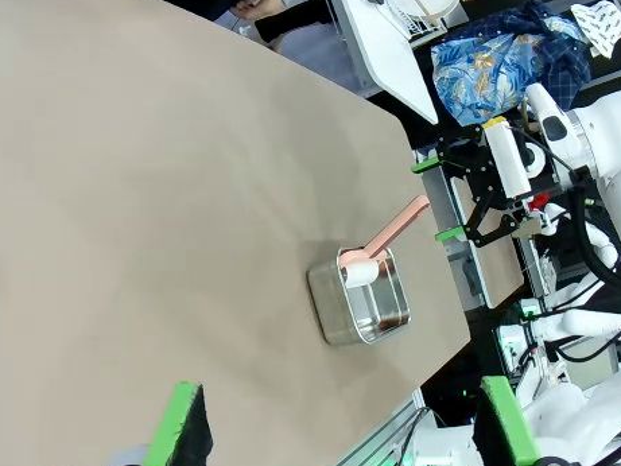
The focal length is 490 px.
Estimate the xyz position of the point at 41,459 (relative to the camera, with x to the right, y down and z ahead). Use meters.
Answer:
(-0.185, 0.150, 0.271)

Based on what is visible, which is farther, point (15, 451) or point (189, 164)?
point (189, 164)

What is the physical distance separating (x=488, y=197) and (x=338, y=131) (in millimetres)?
379

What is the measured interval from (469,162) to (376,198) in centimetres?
34.4

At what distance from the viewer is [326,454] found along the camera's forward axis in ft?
1.740

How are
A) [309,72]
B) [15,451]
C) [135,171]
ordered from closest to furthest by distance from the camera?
[15,451] < [135,171] < [309,72]

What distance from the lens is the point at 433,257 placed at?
42.78 inches

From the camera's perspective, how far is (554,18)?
153.0 centimetres

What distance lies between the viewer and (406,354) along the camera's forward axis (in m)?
0.794

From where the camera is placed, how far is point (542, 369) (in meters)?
2.387

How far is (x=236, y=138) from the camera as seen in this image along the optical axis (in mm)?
593

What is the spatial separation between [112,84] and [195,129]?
11.6cm

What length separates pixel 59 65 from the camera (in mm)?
392

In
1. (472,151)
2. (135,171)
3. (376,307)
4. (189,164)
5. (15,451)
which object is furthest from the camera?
(376,307)

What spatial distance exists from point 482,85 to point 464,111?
0.142 meters

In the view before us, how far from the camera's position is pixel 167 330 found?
0.410m

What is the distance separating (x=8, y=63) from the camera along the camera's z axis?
34.4cm

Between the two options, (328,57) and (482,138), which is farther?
(328,57)

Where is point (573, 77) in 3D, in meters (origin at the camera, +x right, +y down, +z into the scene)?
(0.907, -0.555, 1.479)

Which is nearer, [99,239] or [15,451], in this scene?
[15,451]

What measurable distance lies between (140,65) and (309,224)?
0.311 metres

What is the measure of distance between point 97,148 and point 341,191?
1.493ft

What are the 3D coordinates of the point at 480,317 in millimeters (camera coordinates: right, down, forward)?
(723, 356, 1979)
